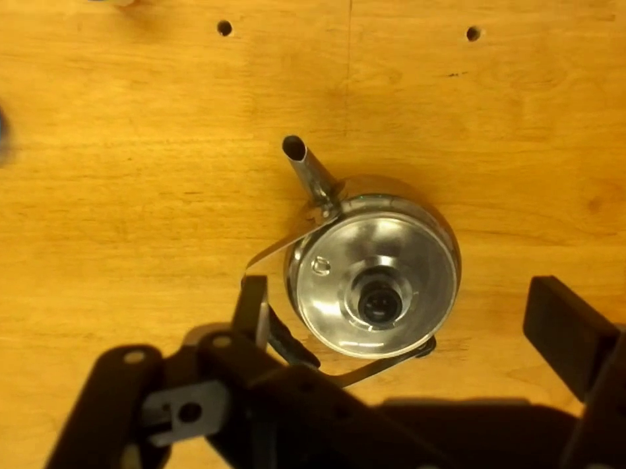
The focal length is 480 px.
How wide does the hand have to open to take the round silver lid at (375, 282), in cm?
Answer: About 9.2 cm
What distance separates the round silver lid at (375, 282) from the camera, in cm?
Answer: About 26.8 cm
